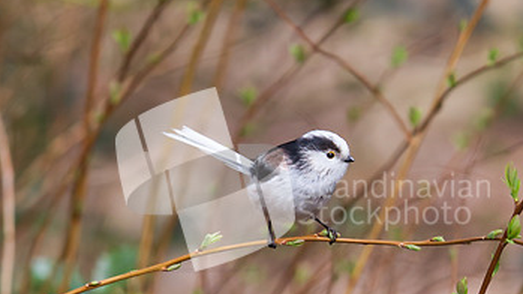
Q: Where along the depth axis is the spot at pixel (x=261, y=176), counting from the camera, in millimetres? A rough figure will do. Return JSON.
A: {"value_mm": 880}
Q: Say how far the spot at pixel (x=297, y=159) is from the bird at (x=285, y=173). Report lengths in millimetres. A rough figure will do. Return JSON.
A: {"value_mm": 17}
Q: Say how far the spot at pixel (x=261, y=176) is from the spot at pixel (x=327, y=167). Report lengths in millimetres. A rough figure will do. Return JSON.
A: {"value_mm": 47}
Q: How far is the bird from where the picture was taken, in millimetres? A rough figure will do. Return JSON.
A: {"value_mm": 865}
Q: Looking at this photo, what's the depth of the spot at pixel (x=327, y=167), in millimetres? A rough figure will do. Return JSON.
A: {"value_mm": 871}
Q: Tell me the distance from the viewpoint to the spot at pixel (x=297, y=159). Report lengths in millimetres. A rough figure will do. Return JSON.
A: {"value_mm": 877}
